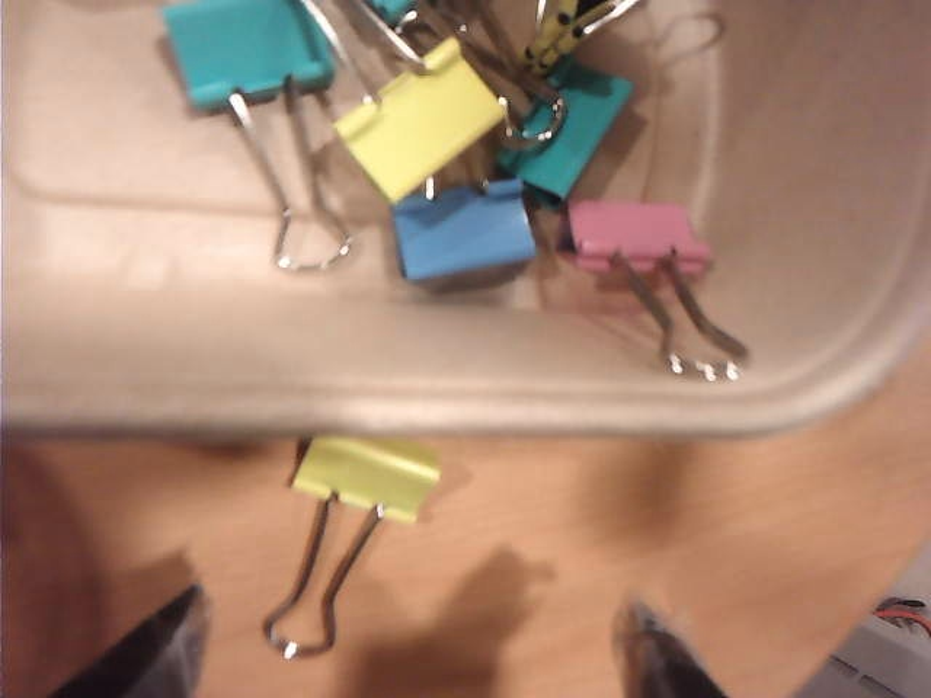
Q: Looking at the image, does the loose yellow clip at column 362, row 477 sit to the right of the end effector?
A: No.
Q: How far must the jaws travel forward to reach the level of the loose yellow clip at column 362, row 477?
A: 3.9 centimeters.
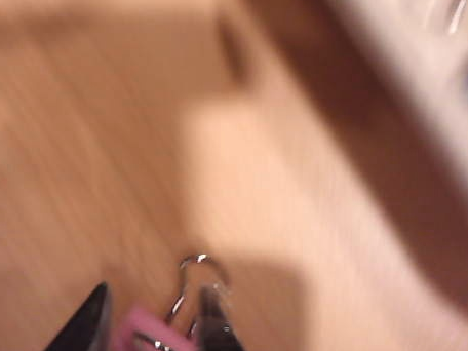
Q: How far must the jaws travel forward to reach the level of the pink clip at column 142, row 345?
A: 1.1 centimeters.
